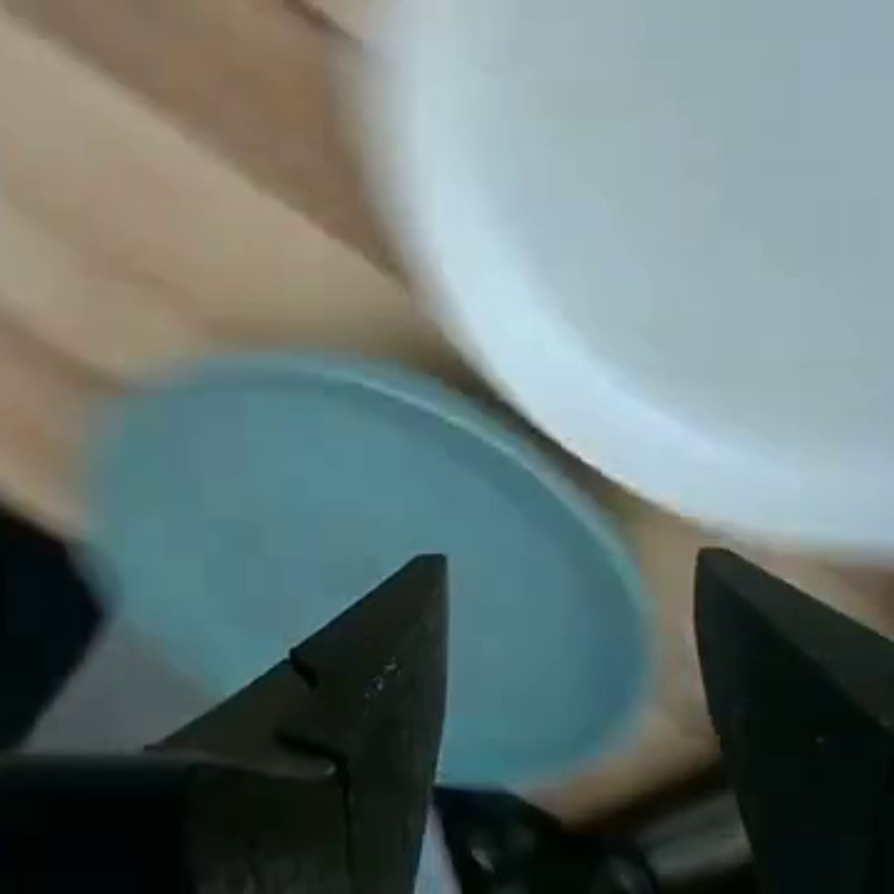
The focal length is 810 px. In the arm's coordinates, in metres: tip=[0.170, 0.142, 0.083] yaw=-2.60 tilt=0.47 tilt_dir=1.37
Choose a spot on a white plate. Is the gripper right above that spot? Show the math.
White plate: at (805, 249)
Where the gripper would land: (673, 306)
Gap right in the image ≈ 0.023 m
Gap up in the image ≈ 0.014 m
Image right, in the arm's axes = (cos(yaw), sin(yaw)) = (cos(-2.60), sin(-2.60)) = (-0.857, -0.516)
Image up, in the arm's axes = (-sin(yaw), cos(yaw)) = (0.516, -0.857)
Move = gap right × image right + gap up × image up = 0.023 × (-0.857, -0.516) + 0.014 × (0.516, -0.857) = (-0.012, -0.024) m
Goal = tip + move = (0.170, 0.142) + (-0.012, -0.024) = (0.158, 0.118) m
Length of the move = √((-0.012)² + (-0.024)²) = 0.027 m
Lined up (within 0.02 m)? 0.027 ≥ 0.02, so no
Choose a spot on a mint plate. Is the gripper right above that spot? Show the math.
Mint plate: at (336, 535)
Where the gripper would land: (673, 306)
Gap right in the image ≈ -0.087 m
Gap up in the image ≈ -0.094 m
Image right, in the arm's axes = (cos(yaw), sin(yaw)) = (cos(-2.60), sin(-2.60)) = (-0.857, -0.516)
Image up, in the arm's axes = (-sin(yaw), cos(yaw)) = (0.516, -0.857)
Move = gap right × image right + gap up × image up = -0.087 × (-0.857, -0.516) + (-0.094) × (0.516, -0.857) = (0.026, 0.125) m
Goal = tip + move = (0.170, 0.142) + (0.026, 0.125) = (0.196, 0.267) m
Length of the move = √(0.026² + 0.125²) = 0.128 m
Lined up (within 0.02 m)? 0.128 ≥ 0.02, so no
